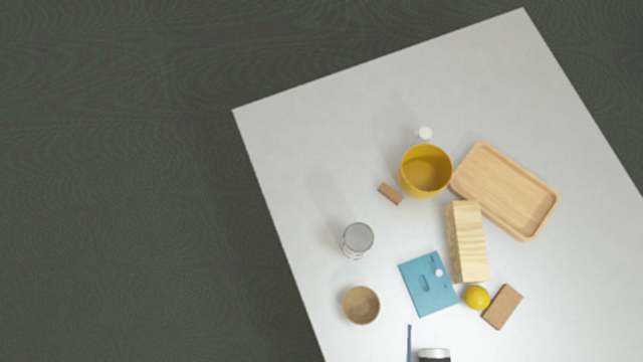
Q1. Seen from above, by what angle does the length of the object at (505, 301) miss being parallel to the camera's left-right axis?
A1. Roughly 49°

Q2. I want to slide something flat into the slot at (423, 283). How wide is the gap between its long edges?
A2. Roughly 1.7 cm

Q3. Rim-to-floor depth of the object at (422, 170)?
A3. Roughly 8.9 cm

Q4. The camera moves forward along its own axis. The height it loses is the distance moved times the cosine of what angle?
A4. Roughly 17°

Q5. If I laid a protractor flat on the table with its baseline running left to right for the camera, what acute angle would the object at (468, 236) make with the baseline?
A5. Roughly 87°

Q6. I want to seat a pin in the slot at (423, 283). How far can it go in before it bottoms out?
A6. Roughly 1.1 cm

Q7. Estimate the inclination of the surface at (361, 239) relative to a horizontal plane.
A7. Roughly 0°

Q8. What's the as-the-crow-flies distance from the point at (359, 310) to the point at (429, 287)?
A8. Roughly 16.8 cm

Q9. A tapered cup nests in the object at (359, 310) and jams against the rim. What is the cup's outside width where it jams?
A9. Roughly 7.8 cm

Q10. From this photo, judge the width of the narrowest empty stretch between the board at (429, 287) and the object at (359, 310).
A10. Roughly 7.7 cm

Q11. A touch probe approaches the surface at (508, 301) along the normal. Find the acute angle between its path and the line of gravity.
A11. Roughly 0°

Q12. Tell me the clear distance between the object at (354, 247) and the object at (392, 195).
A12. Roughly 10.8 cm

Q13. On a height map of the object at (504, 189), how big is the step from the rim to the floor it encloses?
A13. Roughly 2.2 cm

